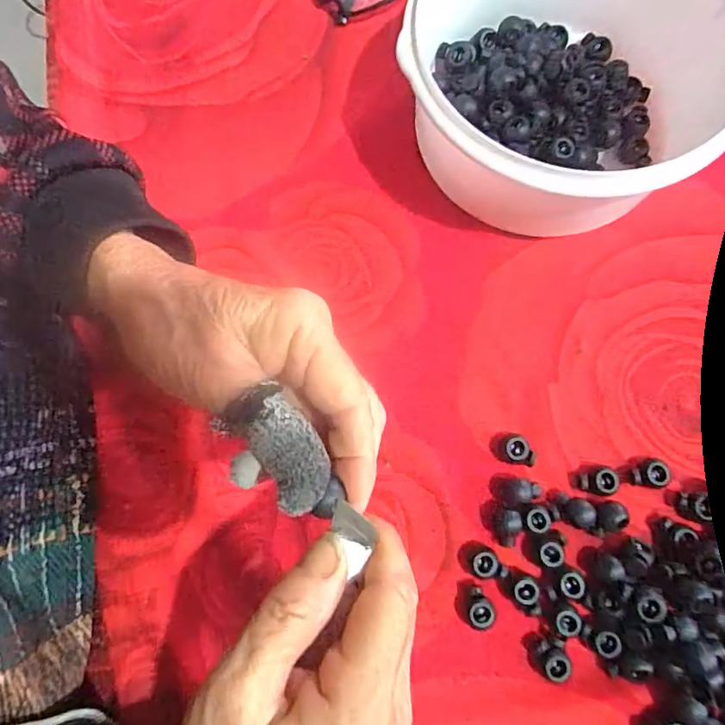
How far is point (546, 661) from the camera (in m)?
0.232
